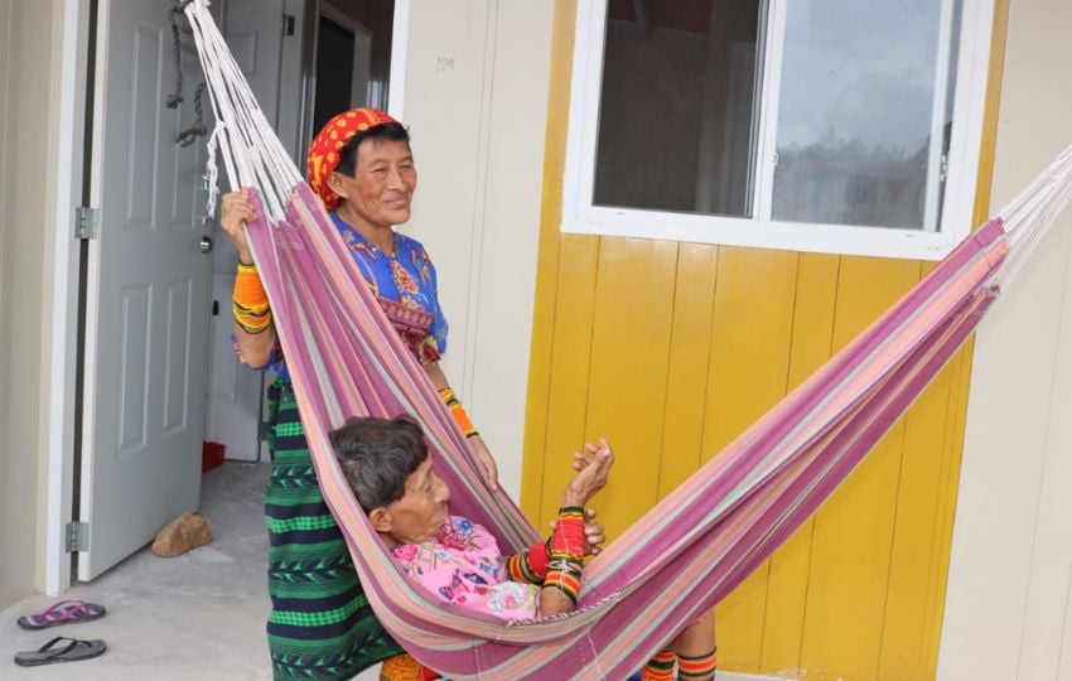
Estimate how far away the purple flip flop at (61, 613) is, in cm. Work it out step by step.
Edge pixels: (16, 622), (105, 607)
Real size ≈ 24.4 cm
Apparent size = √((105 − 16)² + (622 − 607)²) = 90 px
Focal length ≈ 1050 px
Depth = focal length × real size ÷ apparent size = 1050 × 24.4 ÷ 90 = 284.7 cm
